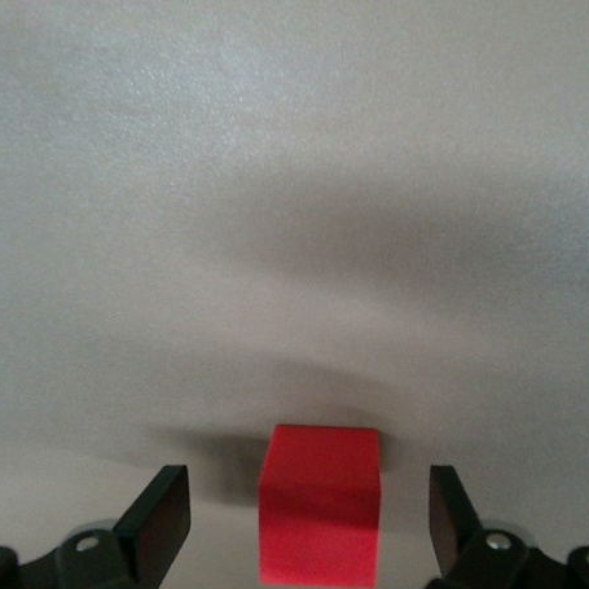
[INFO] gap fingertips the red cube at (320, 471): 3cm
